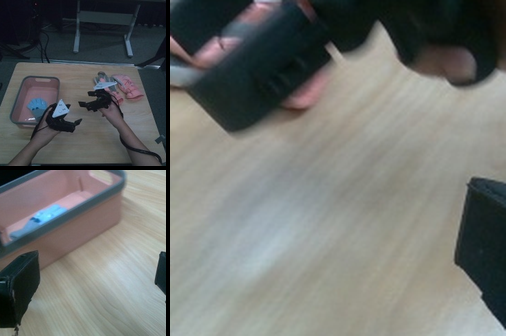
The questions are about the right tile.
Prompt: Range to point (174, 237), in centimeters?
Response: 24.1 centimeters

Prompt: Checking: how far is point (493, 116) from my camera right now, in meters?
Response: 0.371 meters

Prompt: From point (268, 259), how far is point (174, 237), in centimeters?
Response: 6.2 centimeters

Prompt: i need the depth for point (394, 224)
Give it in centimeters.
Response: 27.3 centimeters

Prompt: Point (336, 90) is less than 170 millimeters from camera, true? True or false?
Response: false

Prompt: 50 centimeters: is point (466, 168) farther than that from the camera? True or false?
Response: false

